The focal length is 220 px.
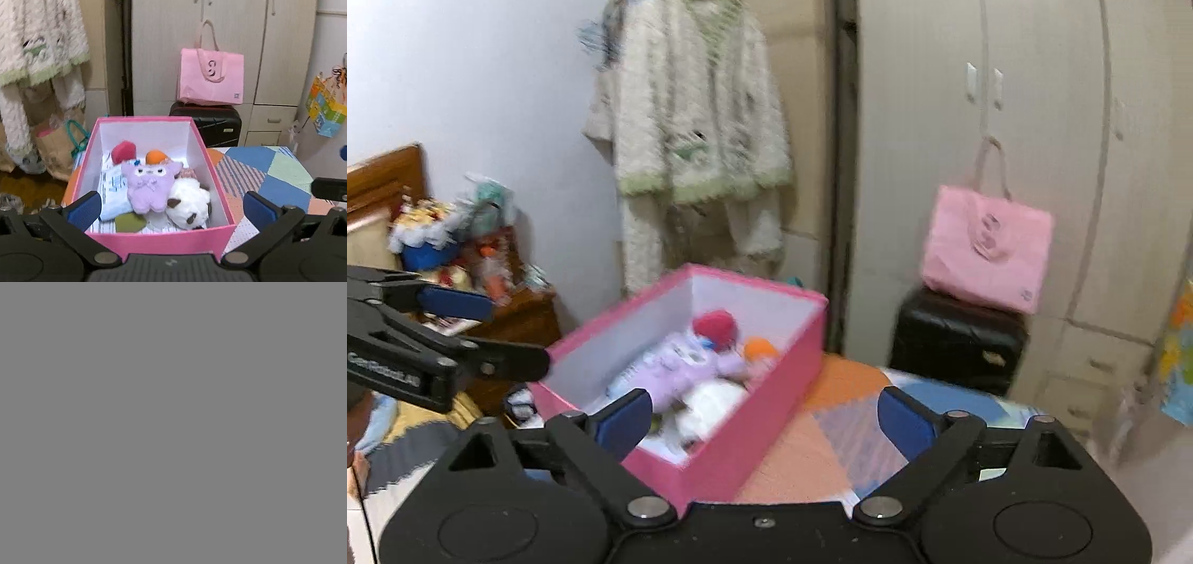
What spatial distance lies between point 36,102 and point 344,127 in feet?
5.650

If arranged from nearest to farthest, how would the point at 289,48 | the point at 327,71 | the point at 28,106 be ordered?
the point at 327,71
the point at 289,48
the point at 28,106

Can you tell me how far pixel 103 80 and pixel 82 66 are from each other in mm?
145

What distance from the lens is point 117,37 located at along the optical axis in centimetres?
120.7

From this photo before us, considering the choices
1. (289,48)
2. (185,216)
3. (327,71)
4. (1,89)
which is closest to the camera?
(185,216)

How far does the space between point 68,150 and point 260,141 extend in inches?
46.06

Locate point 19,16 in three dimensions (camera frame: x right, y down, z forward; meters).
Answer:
(-0.567, -0.461, 0.578)

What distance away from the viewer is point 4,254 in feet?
0.150

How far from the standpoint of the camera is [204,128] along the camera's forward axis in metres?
1.037

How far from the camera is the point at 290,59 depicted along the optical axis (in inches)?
43.48

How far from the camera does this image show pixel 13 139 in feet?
2.521

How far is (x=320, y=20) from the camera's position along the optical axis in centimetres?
96.5

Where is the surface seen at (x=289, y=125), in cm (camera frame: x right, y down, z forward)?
(77.4, -10.6, 135.1)

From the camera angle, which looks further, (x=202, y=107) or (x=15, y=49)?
(x=202, y=107)

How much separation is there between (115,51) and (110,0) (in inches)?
12.53

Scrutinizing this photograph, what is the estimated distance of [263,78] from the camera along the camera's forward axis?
1.161 m

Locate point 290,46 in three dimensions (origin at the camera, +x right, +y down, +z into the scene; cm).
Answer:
(67.2, -53.8, 106.1)

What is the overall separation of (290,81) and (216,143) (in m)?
0.630

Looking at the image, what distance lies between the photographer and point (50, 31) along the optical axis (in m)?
0.784

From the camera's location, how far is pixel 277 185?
0.457m

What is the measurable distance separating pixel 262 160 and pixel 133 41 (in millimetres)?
831

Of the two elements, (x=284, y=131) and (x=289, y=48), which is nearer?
(x=289, y=48)

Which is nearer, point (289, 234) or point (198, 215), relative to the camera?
point (289, 234)
